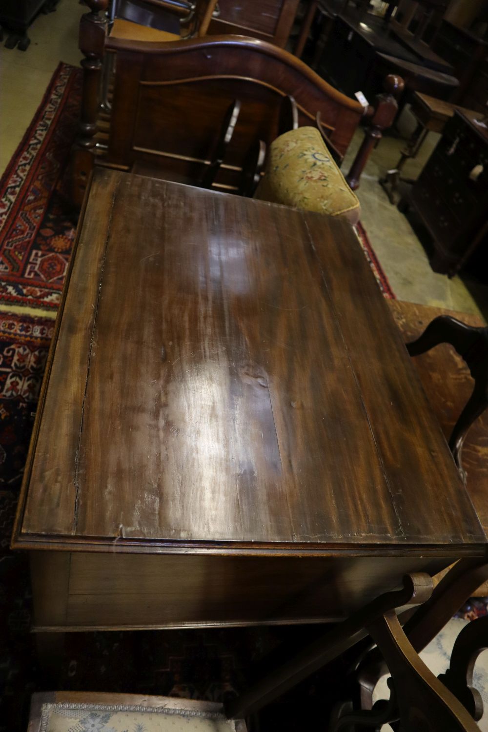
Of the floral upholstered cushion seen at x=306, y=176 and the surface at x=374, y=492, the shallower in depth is the surface at x=374, y=492.
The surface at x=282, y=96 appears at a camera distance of 2.51 m.
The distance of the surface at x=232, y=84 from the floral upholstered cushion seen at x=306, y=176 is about 0.64 m.
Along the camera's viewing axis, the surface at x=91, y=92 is 2.32 m out.
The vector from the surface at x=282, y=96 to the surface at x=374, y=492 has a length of 1.76 m.
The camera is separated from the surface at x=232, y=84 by 2.45 m.
